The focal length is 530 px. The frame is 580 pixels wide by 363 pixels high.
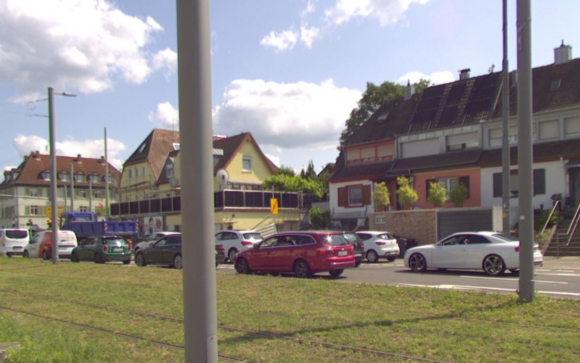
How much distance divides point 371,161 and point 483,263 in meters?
21.0

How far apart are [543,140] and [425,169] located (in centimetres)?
686

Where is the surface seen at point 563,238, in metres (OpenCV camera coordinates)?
(12.57, 2.54, 24.07)

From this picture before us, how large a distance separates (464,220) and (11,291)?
64.4 feet

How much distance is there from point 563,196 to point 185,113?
27802 mm

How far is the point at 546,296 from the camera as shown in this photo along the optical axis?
10.4 m

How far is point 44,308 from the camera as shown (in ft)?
39.4

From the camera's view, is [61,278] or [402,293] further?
[61,278]

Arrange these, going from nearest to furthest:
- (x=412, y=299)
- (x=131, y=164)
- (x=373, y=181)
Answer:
(x=412, y=299)
(x=373, y=181)
(x=131, y=164)

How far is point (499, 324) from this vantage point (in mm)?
8591

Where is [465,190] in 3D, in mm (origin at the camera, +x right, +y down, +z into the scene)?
(9973, 513, 30051)

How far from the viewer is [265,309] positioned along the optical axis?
1094 cm

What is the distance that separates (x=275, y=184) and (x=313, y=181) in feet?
19.8

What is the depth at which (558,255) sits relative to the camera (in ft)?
75.8

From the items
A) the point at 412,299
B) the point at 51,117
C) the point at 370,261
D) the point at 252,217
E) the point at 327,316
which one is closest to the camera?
the point at 327,316

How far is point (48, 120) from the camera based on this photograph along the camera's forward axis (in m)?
27.1

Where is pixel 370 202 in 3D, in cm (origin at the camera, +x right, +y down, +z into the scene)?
(547, 145, 3613)

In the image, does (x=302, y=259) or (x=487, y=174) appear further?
(x=487, y=174)

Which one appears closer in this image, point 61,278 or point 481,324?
point 481,324

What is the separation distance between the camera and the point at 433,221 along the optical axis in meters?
26.9

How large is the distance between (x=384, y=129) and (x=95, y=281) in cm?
2541

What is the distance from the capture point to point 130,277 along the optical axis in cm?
1915

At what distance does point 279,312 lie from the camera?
10679 mm
